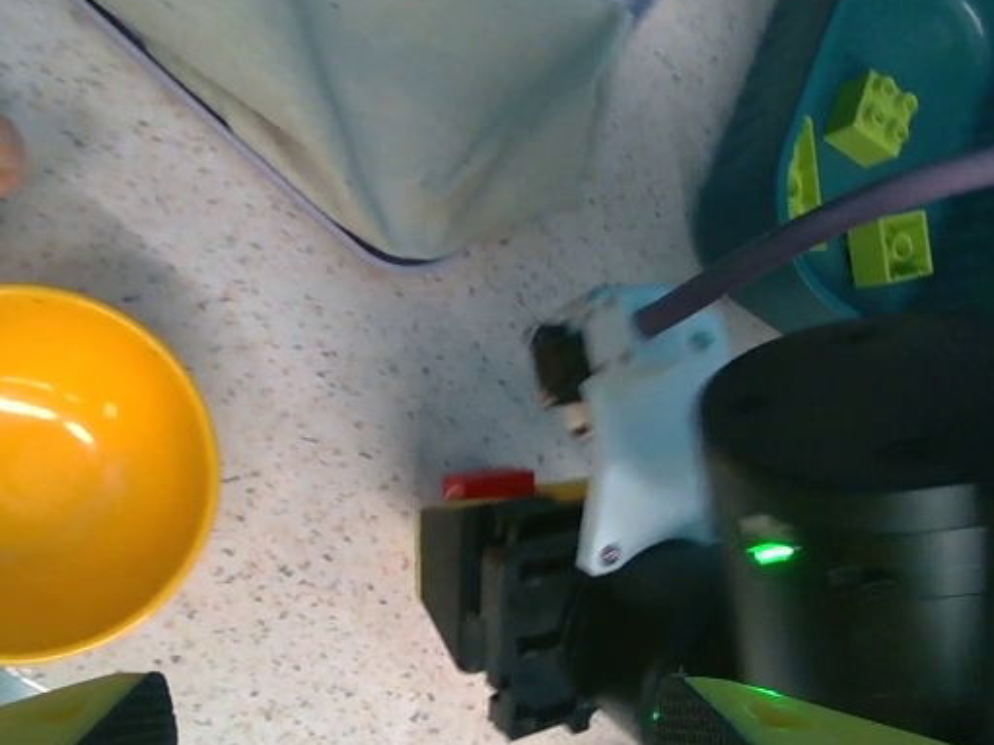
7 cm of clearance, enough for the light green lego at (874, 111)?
yes

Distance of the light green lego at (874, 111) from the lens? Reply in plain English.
I'd say 36.5 cm.

